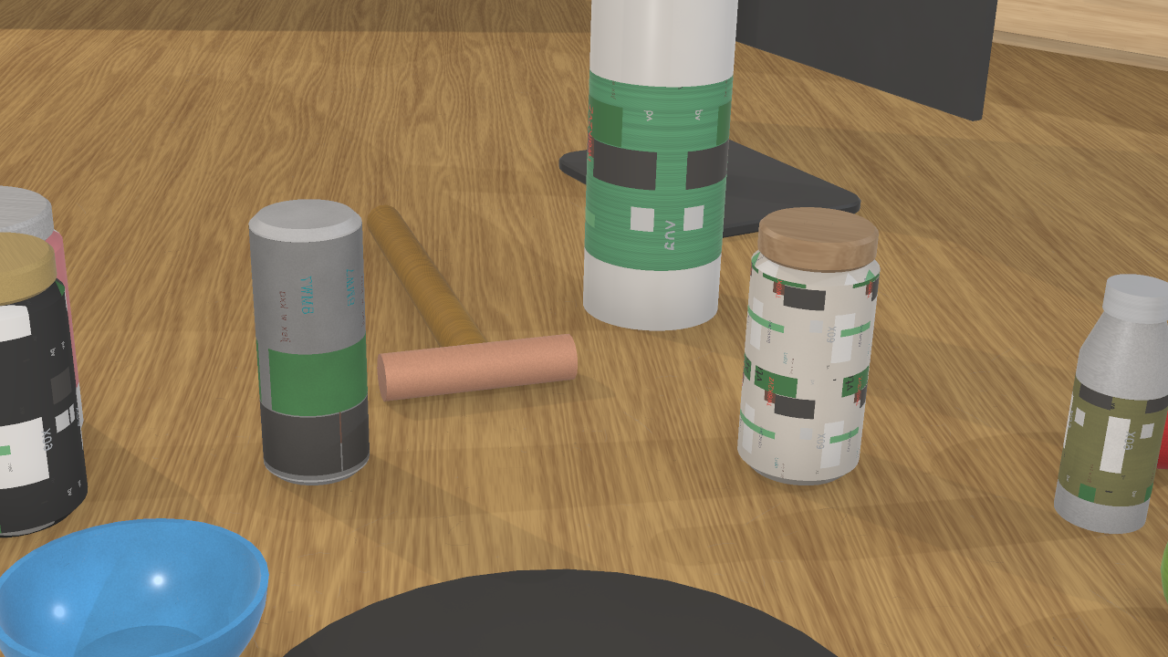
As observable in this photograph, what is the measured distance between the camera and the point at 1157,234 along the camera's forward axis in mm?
1136

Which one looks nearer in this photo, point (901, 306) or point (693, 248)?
point (693, 248)

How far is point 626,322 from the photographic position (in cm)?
93.5

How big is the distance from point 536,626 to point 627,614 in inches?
1.52

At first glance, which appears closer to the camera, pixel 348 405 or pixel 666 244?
pixel 348 405

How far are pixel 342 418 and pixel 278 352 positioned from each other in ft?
0.151

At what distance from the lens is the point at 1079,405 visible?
0.708m

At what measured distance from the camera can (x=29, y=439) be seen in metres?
0.667

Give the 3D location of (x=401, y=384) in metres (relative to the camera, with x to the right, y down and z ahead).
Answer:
(-0.100, 0.031, 0.817)

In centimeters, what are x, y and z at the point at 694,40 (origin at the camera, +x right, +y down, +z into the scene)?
(6.4, -16.7, 86.6)

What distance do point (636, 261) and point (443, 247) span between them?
0.199 m

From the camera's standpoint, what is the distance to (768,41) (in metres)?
1.097

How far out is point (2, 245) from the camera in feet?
2.198

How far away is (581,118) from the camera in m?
1.407

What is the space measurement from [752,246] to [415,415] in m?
0.361

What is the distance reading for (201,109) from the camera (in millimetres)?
1400

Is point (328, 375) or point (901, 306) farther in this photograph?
point (901, 306)
